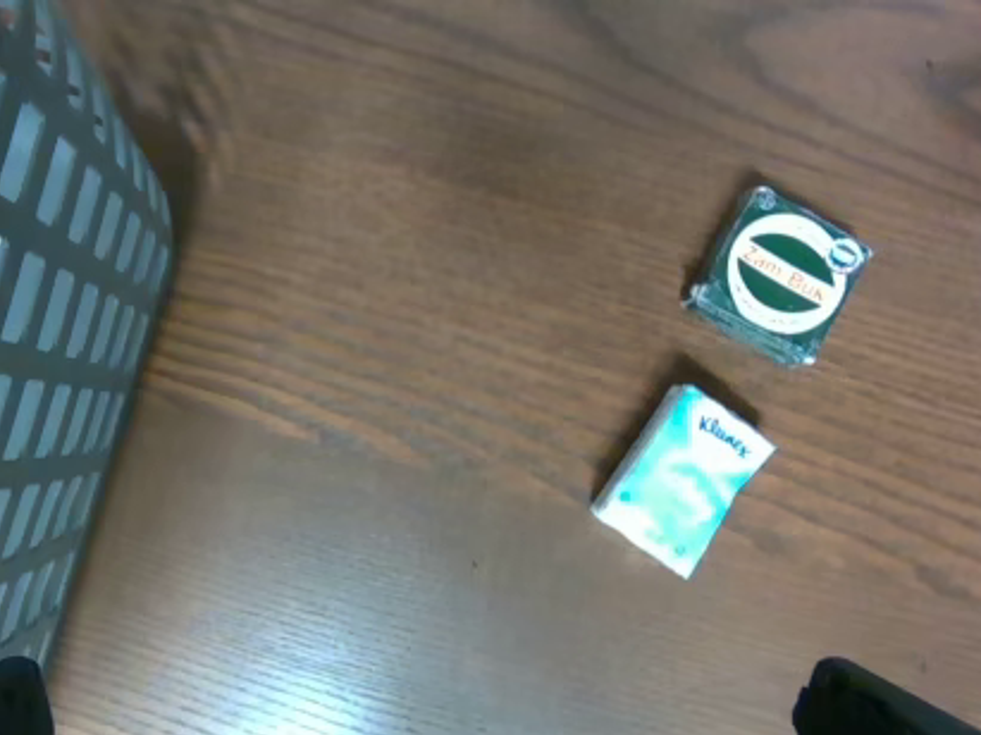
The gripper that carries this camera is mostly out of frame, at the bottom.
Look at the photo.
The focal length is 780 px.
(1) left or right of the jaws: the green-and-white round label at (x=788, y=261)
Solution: right
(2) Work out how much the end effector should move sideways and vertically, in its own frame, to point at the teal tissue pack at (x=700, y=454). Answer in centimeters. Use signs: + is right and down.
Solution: [12.7, 9.0]
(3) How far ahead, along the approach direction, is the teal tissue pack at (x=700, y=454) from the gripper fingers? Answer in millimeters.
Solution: 237
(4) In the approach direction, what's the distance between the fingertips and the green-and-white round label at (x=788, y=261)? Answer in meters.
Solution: 0.286
